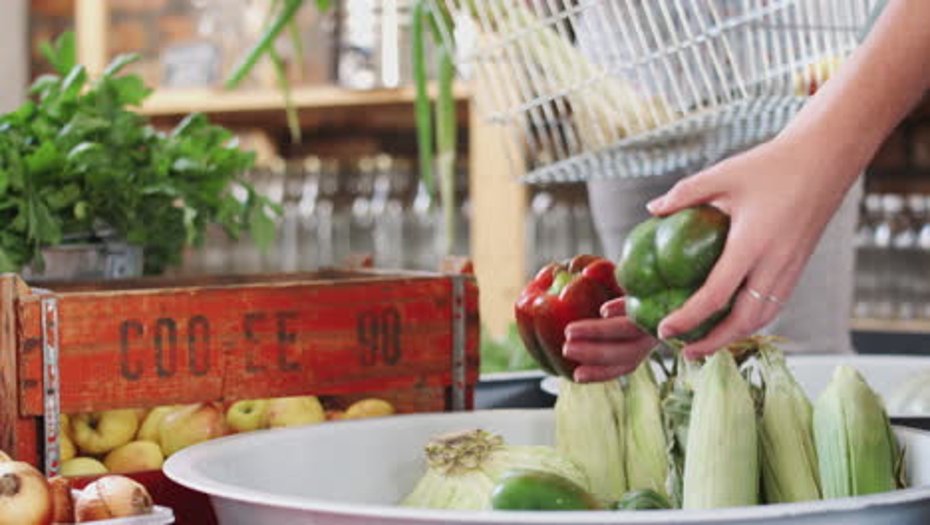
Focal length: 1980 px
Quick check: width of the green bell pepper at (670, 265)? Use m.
0.09
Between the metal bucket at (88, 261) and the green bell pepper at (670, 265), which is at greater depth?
metal bucket
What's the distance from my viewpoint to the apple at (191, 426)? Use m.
1.85
